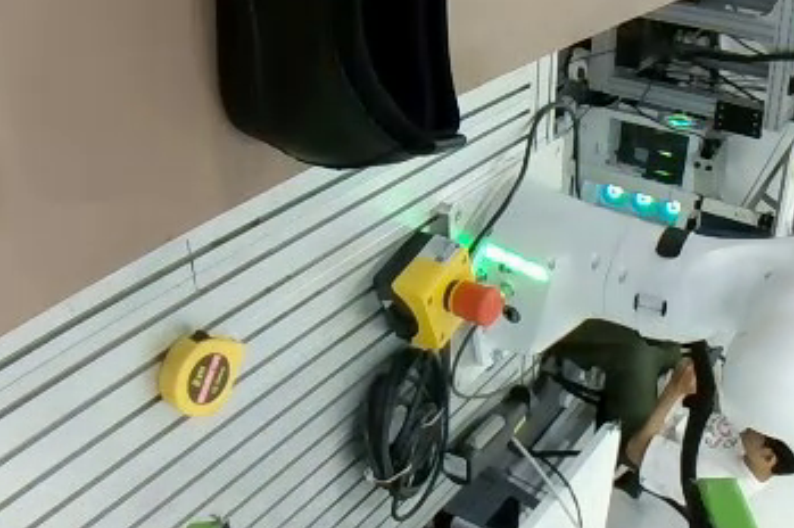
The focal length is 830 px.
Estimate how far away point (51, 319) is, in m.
0.463
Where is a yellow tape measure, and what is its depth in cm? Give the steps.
Pixel: (194, 378)
Opposite edges: (186, 412), (210, 338)
Apparent span = sqrt((210 - 186)**2 + (412 - 338)**2) = 78 px
True span ~ 5.5 cm
Depth = focal length * true span / apparent span = 830 * 5.5 / 78 = 58.5 cm
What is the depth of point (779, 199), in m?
2.397
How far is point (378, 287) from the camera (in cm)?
75.5
